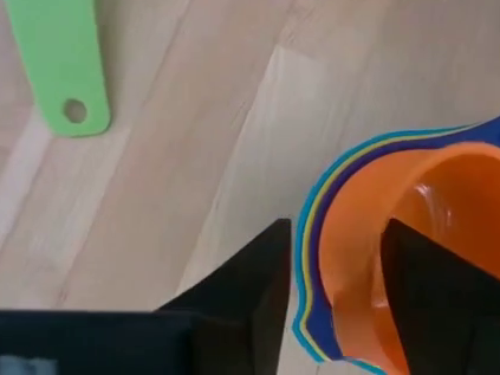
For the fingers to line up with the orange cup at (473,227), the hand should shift 5.0 cm to the right.
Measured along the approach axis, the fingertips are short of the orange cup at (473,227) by 2.1 cm.
